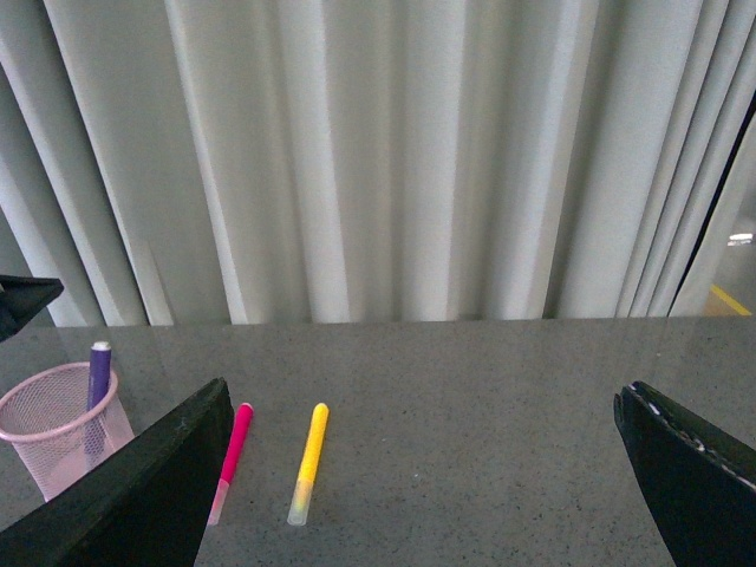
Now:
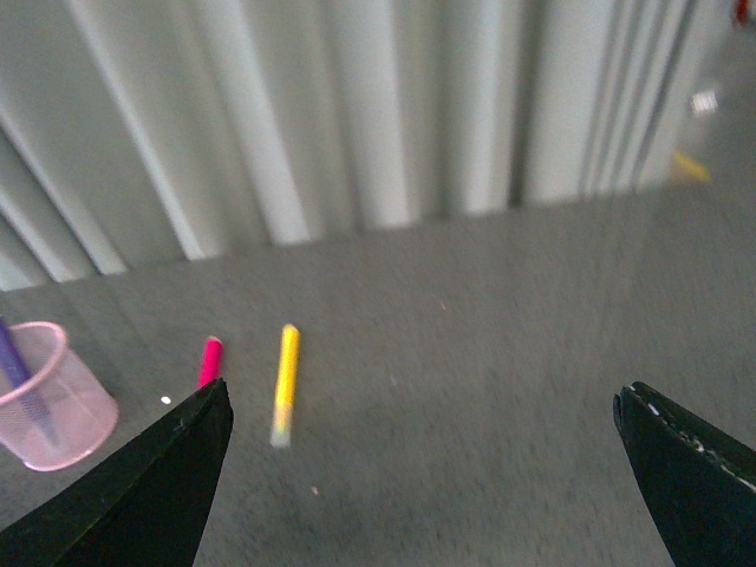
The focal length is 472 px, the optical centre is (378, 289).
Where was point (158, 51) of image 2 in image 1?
[247, 139]
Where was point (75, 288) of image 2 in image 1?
[123, 334]
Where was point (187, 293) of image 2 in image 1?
[226, 355]
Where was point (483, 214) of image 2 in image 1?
[520, 321]
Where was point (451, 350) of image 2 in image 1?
[477, 452]
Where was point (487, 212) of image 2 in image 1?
[523, 320]
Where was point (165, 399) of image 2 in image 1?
hidden
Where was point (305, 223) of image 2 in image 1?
[347, 306]
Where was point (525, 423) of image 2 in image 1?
[546, 541]
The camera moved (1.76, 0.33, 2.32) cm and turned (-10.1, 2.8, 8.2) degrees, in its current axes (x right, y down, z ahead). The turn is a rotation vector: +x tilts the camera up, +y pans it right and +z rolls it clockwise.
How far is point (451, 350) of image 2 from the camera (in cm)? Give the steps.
Same point in image 1: (477, 452)
Lens distortion: small
Without the rotation = (477, 452) rotated by (10.1, -2.8, -8.2) degrees = (465, 349)
Shift in x = 465 - 451 = 14 px
Pixels from centre = 465 - 378 = 87 px
Depth = (focal length × move right - pixels from centre × move ahead) / shift = (472 × 1.76 - 87 × 2.32) / 14 = (830.72 - 201.84) / 14 = 628.88 / 14 = 44.9 cm
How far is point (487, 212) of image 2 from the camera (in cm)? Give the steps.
Same point in image 1: (523, 320)
Lens distortion: small
Without the rotation = (523, 320) rotated by (10.1, -2.8, -8.2) degrees = (496, 218)
Shift in x = 496 - 487 = 9 px, too small to triangulate
Depth by eye ≈ 64.3 cm
